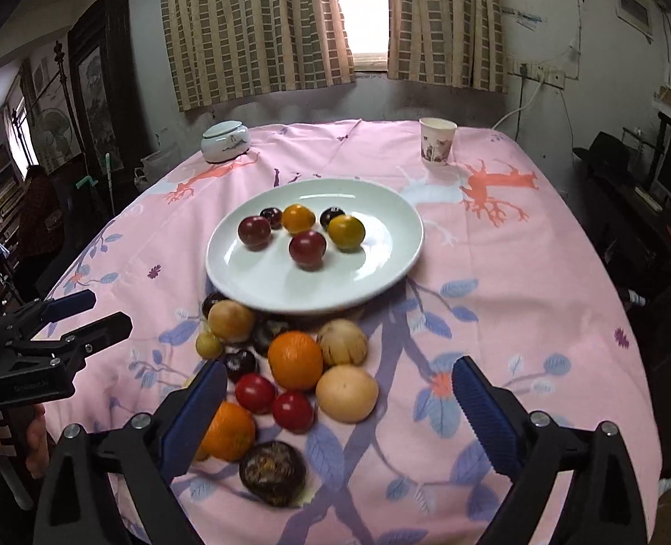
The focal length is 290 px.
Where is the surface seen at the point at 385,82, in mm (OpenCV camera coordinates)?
(209, -810, 1005)

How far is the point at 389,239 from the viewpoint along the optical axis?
1.105 feet

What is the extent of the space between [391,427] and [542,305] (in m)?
0.20

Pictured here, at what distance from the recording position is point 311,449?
0.18 metres

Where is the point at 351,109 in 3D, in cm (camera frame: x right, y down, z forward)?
(6.9, -72.8, 112.3)

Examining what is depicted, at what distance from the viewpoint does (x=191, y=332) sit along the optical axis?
0.896ft

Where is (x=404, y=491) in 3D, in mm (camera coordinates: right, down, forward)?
(47, 149, 148)

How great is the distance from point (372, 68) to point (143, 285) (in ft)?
3.82

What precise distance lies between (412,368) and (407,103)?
46.24 inches

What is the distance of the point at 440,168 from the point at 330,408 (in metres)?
0.46

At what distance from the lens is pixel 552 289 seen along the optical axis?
246 millimetres

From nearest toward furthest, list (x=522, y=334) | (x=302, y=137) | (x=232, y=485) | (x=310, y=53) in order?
1. (x=232, y=485)
2. (x=522, y=334)
3. (x=302, y=137)
4. (x=310, y=53)

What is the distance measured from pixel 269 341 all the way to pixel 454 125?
1.621 feet

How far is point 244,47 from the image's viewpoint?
969 millimetres

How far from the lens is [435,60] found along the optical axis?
77.5 centimetres

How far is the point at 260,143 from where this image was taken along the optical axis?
0.71 m

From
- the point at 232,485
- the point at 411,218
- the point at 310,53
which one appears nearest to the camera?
the point at 232,485

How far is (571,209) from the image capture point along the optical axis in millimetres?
1049

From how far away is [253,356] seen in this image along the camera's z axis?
231mm

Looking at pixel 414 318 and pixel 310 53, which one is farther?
pixel 310 53

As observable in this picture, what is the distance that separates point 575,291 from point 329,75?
1.13 m

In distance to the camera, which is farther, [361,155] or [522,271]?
[361,155]
